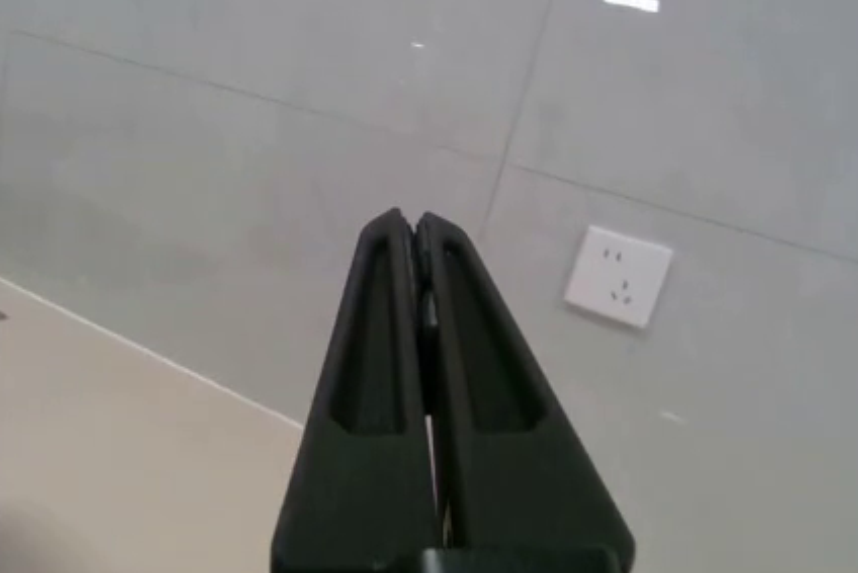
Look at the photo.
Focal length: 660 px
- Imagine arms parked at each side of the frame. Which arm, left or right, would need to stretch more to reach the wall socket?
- Left
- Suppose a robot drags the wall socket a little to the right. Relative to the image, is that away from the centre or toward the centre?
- Away from the centre
